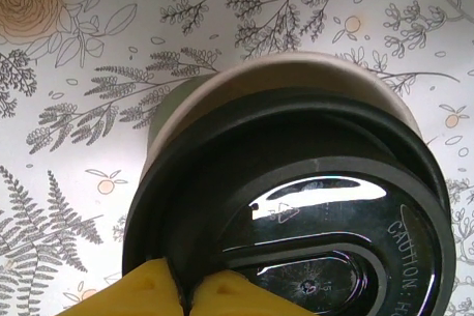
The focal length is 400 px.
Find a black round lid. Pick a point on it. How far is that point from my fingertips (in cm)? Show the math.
Where the fingertips would meet: at (186, 287), depth: about 9.4 cm
Black round lid: at (304, 191), depth: about 8.6 cm
Forward = object depth - fingertip depth = 8.6 - 9.4 = -0.8 cm
Right of the fingertips: about 2.5 cm
Down from the fingertips: about -2.3 cm
Distance = sqrt(forward^2 + right^2 + down^2) = sqrt((-0.8)^2 + 2.5^2 + (-2.3)^2) = 3.5 cm
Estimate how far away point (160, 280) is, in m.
0.08
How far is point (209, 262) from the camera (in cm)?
8.5
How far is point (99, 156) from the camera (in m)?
0.21
